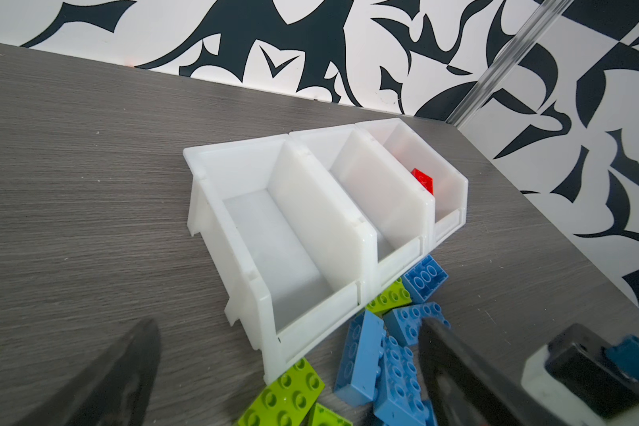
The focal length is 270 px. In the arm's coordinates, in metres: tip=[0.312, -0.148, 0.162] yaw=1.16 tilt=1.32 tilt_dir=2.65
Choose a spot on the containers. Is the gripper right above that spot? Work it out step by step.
Containers: at (196, 186)
Where the gripper would land: (215, 419)
Offset right in the picture ~ -0.054 m
Offset up in the picture ~ 0.134 m
Picture right, in the arm's axes = (cos(yaw), sin(yaw)) = (cos(1.16), sin(1.16)) = (0.399, 0.917)
Picture up, in the arm's axes = (-sin(yaw), cos(yaw)) = (-0.917, 0.399)
Move = offset right * picture right + offset up * picture up = -0.054 * (0.399, 0.917) + 0.134 * (-0.917, 0.399) = (-0.144, 0.004) m
Target = tip + move = (0.312, -0.148) + (-0.144, 0.004) = (0.168, -0.144) m
Distance to move = sqrt((-0.144)**2 + 0.004**2) = 0.144 m
Lined up (within 0.02 m)? 0.144 >= 0.02, so no
